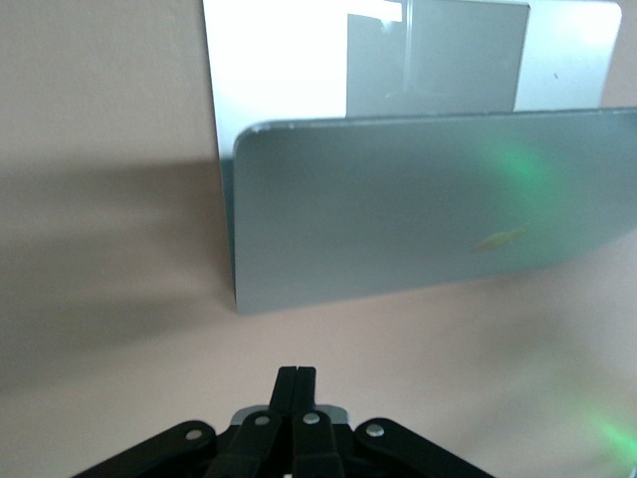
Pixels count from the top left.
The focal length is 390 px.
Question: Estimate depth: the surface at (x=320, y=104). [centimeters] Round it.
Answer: 25 centimeters.

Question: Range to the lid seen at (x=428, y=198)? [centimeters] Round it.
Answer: 30 centimeters.

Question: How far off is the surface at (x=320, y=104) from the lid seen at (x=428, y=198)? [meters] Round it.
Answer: 0.11 meters.

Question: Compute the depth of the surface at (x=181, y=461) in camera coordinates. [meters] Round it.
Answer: 0.10 meters.

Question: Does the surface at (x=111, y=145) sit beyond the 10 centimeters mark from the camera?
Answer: Yes.

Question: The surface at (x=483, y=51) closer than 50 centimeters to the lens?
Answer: Yes.

